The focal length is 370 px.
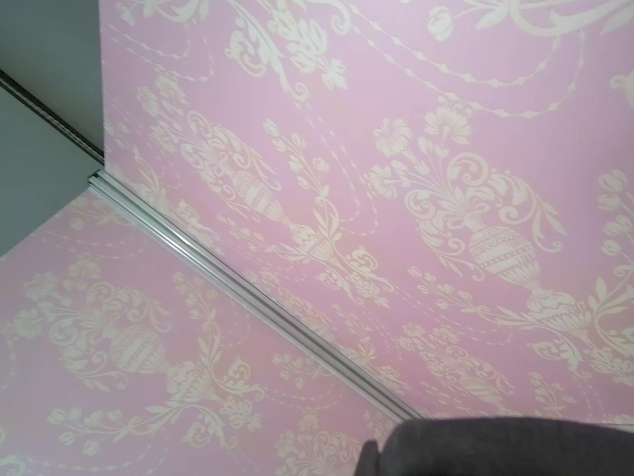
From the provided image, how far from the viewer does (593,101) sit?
0.872ft

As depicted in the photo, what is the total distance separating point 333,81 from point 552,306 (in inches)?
14.90

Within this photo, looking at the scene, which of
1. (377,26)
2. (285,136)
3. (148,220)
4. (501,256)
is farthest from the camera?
(148,220)

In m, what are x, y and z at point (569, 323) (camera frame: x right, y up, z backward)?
(0.341, -0.108, -0.442)

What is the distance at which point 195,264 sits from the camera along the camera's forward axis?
2.927 feet

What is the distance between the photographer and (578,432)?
7.2 centimetres

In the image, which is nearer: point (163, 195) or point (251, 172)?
point (251, 172)

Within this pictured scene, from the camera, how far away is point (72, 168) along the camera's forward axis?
36.17 inches

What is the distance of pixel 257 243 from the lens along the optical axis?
75.1 cm

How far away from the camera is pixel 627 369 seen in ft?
1.45

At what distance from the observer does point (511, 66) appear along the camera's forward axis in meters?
0.29

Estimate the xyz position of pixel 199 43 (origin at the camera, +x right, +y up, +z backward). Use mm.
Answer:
(-130, 211, -469)

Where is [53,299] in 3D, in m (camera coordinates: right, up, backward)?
(-0.474, -0.108, -0.786)

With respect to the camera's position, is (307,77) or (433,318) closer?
(307,77)

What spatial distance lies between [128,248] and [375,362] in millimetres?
587

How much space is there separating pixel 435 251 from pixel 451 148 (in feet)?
0.53

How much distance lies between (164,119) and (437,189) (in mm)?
434

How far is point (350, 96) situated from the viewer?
0.40 meters

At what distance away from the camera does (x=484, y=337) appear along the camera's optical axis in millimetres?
569

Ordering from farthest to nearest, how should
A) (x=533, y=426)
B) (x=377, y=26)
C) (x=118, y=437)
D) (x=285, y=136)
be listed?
(x=118, y=437), (x=285, y=136), (x=377, y=26), (x=533, y=426)

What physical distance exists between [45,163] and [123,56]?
0.46 metres

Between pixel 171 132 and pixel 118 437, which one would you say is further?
pixel 118 437

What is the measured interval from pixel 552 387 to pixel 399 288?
31.1 centimetres
